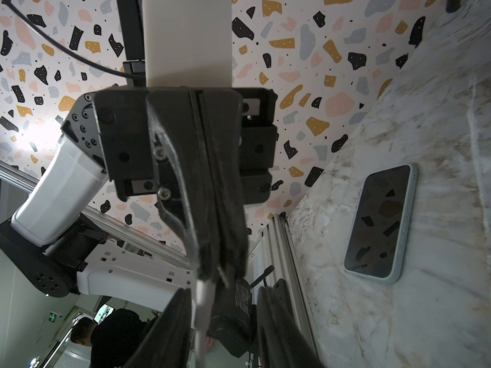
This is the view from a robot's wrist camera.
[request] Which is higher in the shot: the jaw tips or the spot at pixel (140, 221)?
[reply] In the shot, the spot at pixel (140, 221) appears higher than the jaw tips.
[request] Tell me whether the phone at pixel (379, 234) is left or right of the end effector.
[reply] That's right.
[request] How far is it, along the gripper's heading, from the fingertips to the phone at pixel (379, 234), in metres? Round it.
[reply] Looks like 0.15 m.
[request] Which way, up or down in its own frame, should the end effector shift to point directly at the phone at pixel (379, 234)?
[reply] Move the gripper down.
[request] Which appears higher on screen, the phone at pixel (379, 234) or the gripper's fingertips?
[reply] The phone at pixel (379, 234) is higher in the picture.
